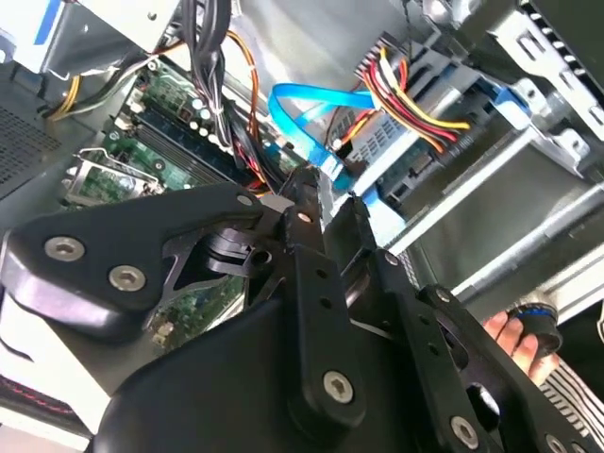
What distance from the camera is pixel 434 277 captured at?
267mm

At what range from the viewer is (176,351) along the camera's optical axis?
2.52 inches

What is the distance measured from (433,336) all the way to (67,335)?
0.075 m

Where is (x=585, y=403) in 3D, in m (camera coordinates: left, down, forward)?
(-0.474, 0.297, 0.616)

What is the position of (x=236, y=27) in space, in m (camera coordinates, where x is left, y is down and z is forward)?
(0.049, -0.153, 0.289)

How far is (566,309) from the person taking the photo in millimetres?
447

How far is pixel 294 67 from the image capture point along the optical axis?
30.6cm

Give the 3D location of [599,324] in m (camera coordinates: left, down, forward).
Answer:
(-0.503, 0.167, 0.621)

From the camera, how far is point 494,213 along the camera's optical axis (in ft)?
0.821

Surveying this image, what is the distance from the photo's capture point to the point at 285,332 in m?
0.077

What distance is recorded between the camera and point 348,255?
0.429 feet

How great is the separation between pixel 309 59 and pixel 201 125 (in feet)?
0.337

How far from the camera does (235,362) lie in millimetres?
66

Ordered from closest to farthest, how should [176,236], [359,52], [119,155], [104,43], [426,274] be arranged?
[176,236], [104,43], [426,274], [359,52], [119,155]

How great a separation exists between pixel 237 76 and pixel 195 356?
28.3cm

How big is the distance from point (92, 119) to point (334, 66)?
0.698ft

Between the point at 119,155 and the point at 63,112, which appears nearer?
the point at 63,112

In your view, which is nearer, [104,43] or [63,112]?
[104,43]

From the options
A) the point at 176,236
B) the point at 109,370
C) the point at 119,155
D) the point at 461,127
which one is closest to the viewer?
the point at 109,370

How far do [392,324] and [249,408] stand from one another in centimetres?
4.5

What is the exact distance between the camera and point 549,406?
0.287 feet

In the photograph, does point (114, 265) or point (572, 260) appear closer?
point (114, 265)
